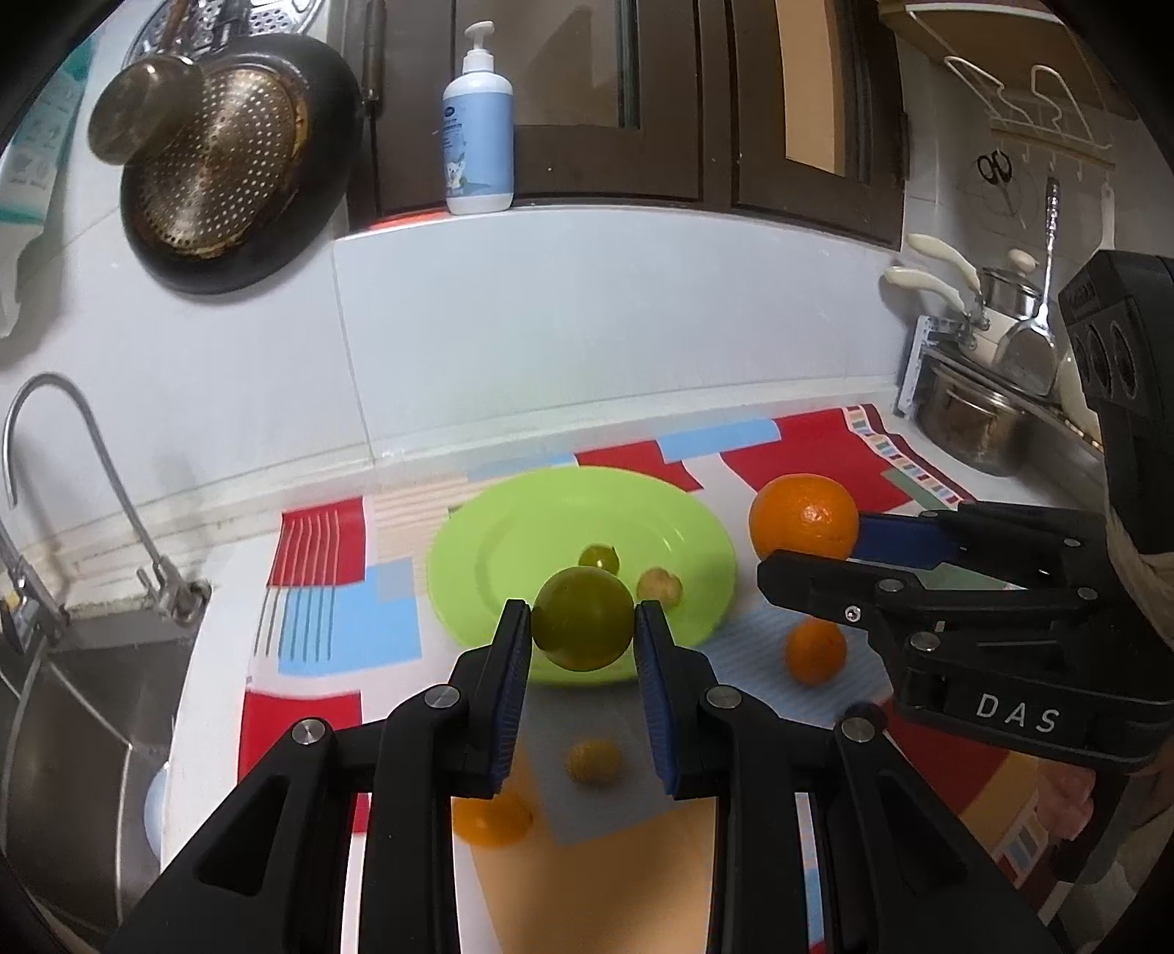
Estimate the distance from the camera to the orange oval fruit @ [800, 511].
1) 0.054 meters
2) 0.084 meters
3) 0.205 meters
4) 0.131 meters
4
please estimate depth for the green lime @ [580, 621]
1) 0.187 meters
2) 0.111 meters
2
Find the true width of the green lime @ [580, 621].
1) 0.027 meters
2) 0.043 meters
1
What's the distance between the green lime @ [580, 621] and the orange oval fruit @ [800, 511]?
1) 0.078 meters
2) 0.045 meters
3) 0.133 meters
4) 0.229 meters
1
